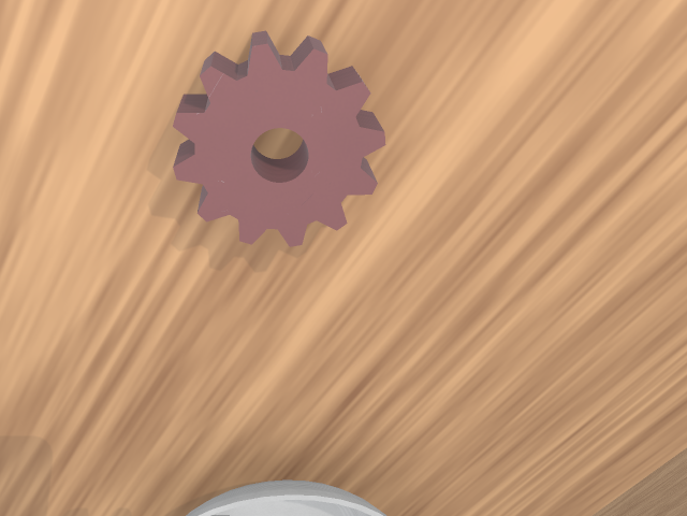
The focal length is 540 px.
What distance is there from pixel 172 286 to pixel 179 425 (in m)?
0.067

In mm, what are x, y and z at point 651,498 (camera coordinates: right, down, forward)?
(868, 680, 1607)

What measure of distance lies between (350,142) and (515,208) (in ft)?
0.218

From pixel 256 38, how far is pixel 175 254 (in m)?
0.072

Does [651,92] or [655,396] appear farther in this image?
[655,396]

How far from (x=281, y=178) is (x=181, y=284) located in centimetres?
5.6

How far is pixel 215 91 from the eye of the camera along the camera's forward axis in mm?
128

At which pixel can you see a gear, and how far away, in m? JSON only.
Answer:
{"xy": [272, 105], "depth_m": 0.132}

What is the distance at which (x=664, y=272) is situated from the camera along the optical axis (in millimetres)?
201

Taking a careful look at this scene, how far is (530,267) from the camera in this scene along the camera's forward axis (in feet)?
0.629

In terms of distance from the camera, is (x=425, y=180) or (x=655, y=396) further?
(x=655, y=396)

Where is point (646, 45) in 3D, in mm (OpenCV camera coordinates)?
(83, -58, 156)

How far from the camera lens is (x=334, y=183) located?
0.478 feet

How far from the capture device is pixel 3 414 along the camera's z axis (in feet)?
0.639

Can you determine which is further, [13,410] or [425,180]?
[13,410]

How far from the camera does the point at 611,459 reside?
25.9 centimetres

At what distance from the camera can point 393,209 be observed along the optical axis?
172 mm

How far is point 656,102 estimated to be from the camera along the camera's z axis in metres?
0.165
